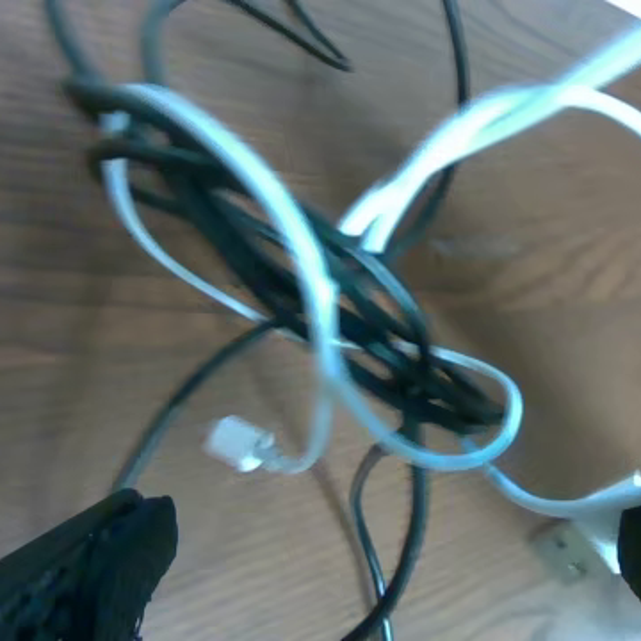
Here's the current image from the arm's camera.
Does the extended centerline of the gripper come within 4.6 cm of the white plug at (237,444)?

nope

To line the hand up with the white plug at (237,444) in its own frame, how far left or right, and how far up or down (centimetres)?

It's 6.8 cm to the left and 8.0 cm down.

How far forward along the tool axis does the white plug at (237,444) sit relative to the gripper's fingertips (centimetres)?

Around 12.3 cm to go.

